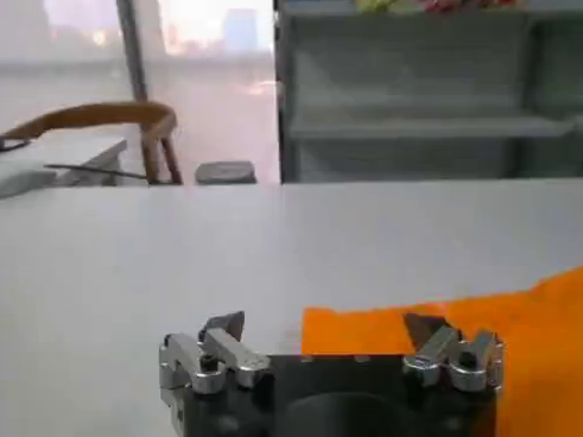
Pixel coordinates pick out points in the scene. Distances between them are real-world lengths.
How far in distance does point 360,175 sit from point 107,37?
126.1 cm

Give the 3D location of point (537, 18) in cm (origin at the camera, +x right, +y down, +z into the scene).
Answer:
(87.1, -70.8, 135.8)

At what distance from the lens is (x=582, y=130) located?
1188 mm

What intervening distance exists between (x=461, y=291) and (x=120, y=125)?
1799 millimetres

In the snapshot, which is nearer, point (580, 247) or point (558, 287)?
point (558, 287)

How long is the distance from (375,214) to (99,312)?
0.33 metres

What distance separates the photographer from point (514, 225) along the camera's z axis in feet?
1.50

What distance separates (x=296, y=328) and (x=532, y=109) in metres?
1.53

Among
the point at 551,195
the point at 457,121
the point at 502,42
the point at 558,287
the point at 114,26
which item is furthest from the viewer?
the point at 114,26

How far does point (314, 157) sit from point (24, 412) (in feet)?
4.83

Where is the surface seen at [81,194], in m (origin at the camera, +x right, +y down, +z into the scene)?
(-0.321, -0.037, 0.607)

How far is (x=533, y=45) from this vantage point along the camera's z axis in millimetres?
1428

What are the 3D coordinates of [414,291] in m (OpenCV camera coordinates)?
(0.112, 0.066, 0.349)

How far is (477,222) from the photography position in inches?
18.42

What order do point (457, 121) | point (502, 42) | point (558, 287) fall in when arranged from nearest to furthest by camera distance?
1. point (558, 287)
2. point (457, 121)
3. point (502, 42)

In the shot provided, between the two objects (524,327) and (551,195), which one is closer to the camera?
(524,327)

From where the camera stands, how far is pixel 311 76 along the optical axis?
5.040 feet

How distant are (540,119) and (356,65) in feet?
2.23

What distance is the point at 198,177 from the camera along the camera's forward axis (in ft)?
5.32

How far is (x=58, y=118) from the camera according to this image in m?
1.59

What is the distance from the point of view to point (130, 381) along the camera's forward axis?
0.27m

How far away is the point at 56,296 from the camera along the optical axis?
0.36 meters

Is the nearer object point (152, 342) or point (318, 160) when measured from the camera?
point (152, 342)
